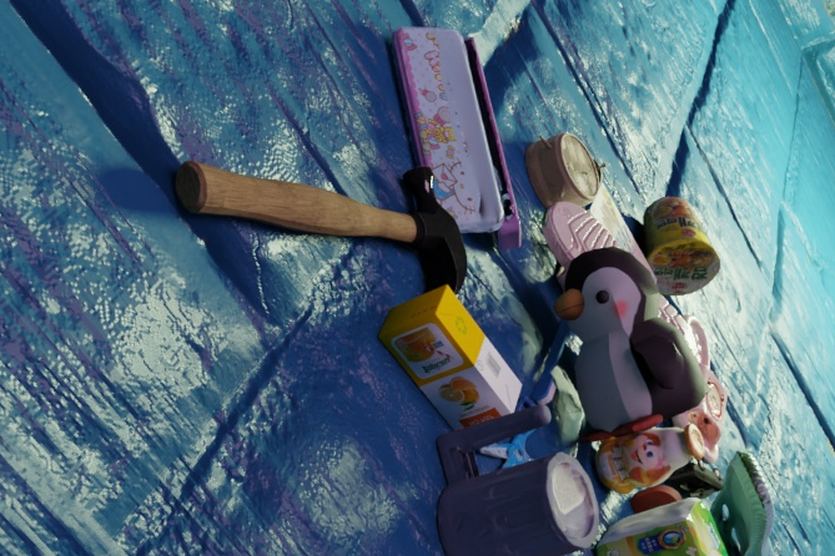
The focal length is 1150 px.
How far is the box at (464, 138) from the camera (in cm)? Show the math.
Endpoints: (444, 28), (500, 250)
Actual size: about 22.2 cm
Size in pixels = sqrt((500 - 444)^2 + (250 - 28)^2) = 229 px
Depth = focal length * actual size / size in pixels = 1150 * 22.2 / 229 = 111.5 cm
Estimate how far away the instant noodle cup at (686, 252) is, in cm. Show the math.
Endpoints: (658, 199), (697, 290)
Actual size: about 13.0 cm
Size in pixels = sqrt((697 - 658)^2 + (290 - 199)^2) = 99 px
Depth = focal length * actual size / size in pixels = 1150 * 13.0 / 99 = 151.0 cm
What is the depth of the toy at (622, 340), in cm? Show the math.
Endpoints: (602, 247), (652, 425)
Actual size: about 18.5 cm
Size in pixels = sqrt((652 - 602)^2 + (425 - 247)^2) = 185 px
Depth = focal length * actual size / size in pixels = 1150 * 18.5 / 185 = 115.0 cm
